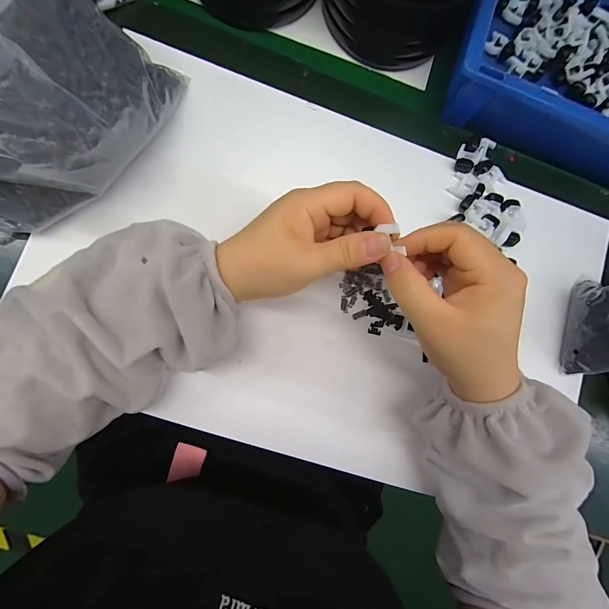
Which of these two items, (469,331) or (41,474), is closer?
(469,331)

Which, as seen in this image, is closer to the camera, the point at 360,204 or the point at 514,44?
the point at 360,204

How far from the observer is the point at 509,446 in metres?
0.181

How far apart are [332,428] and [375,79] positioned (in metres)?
0.347

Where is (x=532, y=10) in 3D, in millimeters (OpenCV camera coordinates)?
(241, -310, 327)

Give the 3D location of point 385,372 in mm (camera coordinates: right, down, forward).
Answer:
(72, 61, 277)

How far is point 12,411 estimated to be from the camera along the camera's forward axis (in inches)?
6.95

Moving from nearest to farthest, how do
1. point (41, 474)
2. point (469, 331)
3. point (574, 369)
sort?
point (469, 331)
point (41, 474)
point (574, 369)

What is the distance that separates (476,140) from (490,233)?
0.306 feet

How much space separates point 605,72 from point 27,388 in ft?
1.913

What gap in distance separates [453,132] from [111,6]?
13.05 inches

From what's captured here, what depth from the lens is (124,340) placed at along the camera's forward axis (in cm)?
18.6

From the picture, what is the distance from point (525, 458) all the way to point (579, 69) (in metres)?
0.393

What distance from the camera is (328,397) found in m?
0.273

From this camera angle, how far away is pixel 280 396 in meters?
0.270

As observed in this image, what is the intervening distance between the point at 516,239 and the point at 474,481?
0.222m

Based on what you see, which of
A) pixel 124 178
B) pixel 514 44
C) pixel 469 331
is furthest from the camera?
pixel 514 44

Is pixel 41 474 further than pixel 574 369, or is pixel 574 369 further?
pixel 574 369

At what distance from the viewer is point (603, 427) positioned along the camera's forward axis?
0.302 m

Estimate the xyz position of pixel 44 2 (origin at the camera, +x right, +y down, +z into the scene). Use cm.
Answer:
(-15.2, -17.6, 18.0)

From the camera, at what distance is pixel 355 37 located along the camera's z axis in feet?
1.003

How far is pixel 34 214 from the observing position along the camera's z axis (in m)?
0.229

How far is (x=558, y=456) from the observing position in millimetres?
183
